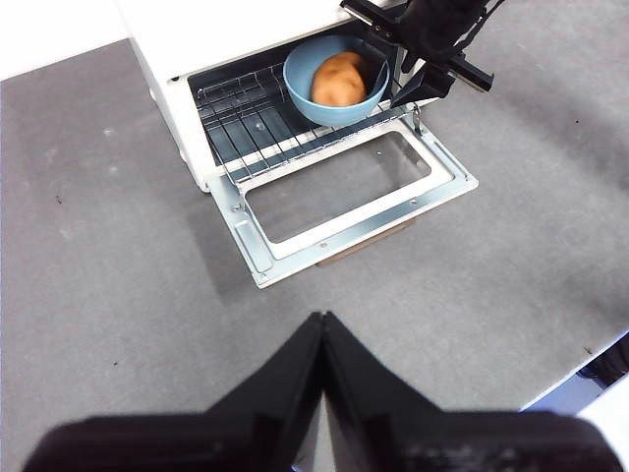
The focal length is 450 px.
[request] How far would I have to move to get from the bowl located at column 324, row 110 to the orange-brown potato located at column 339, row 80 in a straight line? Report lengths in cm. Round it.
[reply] about 4 cm
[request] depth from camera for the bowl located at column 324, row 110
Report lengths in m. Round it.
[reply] about 0.50 m
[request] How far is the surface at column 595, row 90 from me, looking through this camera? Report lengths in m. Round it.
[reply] about 0.68 m
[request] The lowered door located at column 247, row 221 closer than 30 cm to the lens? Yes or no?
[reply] no
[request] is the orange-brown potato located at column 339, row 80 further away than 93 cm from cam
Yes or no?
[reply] no
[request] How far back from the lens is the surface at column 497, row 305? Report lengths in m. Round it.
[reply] about 0.50 m
